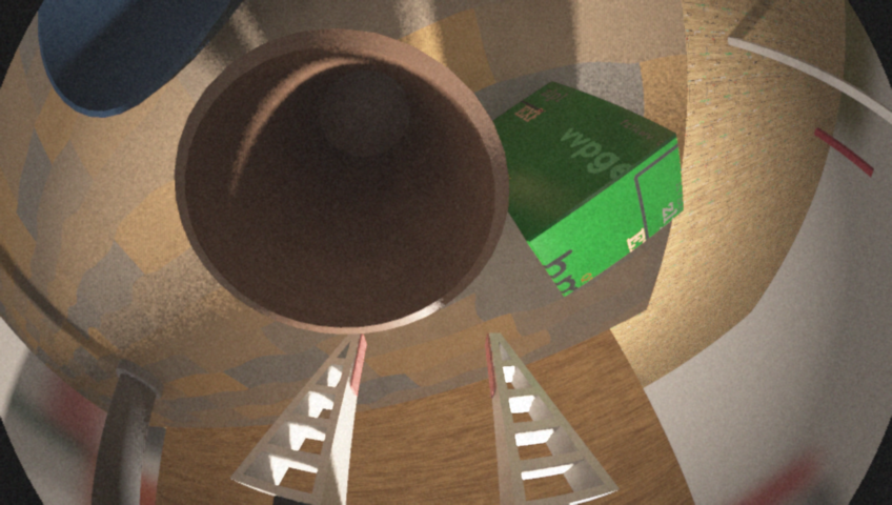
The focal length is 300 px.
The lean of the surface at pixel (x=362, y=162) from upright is 7 deg.
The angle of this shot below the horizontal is 49 deg.
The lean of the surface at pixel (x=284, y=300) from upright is 6 deg.
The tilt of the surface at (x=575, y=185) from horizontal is 90 deg.
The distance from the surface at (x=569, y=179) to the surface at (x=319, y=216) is 9 centimeters.
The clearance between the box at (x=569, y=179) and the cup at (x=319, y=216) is 2 centimeters.
